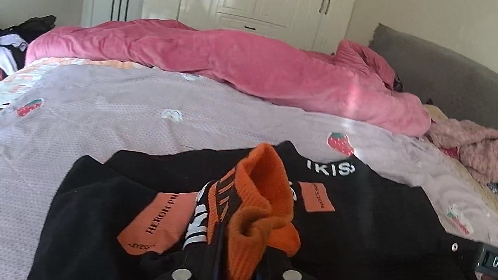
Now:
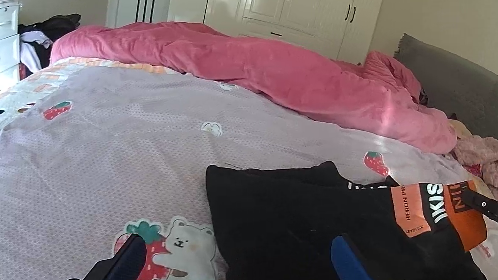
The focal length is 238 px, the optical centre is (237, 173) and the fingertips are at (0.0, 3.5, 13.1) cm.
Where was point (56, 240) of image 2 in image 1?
[24, 221]
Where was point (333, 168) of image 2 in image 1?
[291, 148]
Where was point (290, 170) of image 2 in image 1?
[246, 150]
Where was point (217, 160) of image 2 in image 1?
[174, 143]
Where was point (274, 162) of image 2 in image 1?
[231, 144]
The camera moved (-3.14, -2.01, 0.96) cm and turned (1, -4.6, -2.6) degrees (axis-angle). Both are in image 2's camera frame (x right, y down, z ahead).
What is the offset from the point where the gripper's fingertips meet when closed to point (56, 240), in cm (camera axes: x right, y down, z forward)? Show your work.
Same point in image 1: (24, 221)
Lens distortion: too large to triangulate
Depth ≈ 15.8 cm
Right of the camera ≈ -15.9 cm
Down from the camera ≈ 5.9 cm
From the fingertips = (right, down, depth) - fingertips = (-15.9, 5.9, 15.8) - (0.0, 3.5, 13.1) = (-15.9, 2.4, 2.7) cm
Would the fingertips close on that exact spot? no
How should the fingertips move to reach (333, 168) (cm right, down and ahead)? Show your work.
Same point in image 1: (291, 148)
Lens distortion: too large to triangulate
Depth ≈ 32.1 cm
Right of the camera ≈ 13.7 cm
Down from the camera ≈ -0.6 cm
From the fingertips = (right, down, depth) - fingertips = (13.7, -0.6, 32.1) - (0.0, 3.5, 13.1) = (13.7, -4.1, 19.0) cm
Would the fingertips close on that exact spot? no
